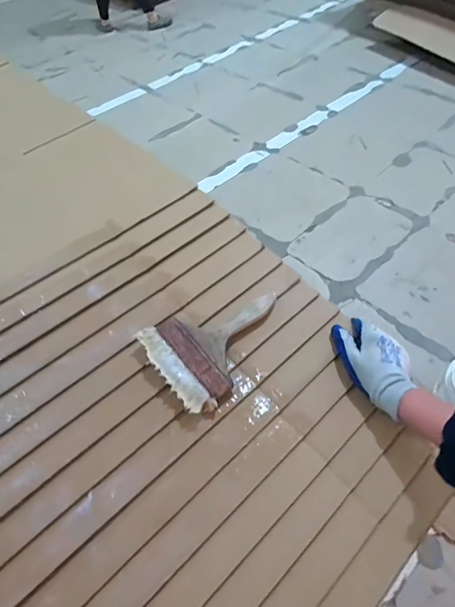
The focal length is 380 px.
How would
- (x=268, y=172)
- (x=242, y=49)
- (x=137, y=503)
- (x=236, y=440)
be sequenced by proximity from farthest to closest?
(x=242, y=49), (x=268, y=172), (x=236, y=440), (x=137, y=503)

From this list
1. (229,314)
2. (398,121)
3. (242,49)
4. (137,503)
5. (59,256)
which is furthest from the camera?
(242,49)

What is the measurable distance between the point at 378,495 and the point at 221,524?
0.188 metres

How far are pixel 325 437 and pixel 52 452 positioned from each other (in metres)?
0.342

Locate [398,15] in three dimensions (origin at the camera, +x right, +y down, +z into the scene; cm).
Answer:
(93.6, -157.6, 206.2)

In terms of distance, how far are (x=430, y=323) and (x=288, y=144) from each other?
43.19 inches

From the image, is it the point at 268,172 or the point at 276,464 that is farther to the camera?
the point at 268,172

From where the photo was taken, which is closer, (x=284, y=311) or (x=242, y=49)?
(x=284, y=311)

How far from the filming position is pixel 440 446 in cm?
40.7

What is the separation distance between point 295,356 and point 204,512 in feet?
0.738

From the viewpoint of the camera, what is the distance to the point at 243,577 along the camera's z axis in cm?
40.9

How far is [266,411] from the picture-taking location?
1.605ft

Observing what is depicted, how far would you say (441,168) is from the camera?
5.143ft

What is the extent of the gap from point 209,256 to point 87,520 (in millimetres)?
383

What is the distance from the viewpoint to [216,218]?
63.9 cm

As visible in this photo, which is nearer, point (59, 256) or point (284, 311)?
point (284, 311)

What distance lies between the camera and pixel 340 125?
5.919ft

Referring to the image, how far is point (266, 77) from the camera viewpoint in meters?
2.163

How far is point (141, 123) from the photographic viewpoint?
1.954 m

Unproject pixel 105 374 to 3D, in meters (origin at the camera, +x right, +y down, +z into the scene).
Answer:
(-0.165, 0.095, 0.505)

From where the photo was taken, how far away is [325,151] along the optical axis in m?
1.779

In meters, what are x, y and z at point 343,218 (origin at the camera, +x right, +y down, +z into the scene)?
(0.466, -0.340, 1.507)

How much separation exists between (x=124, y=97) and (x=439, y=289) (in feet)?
6.139
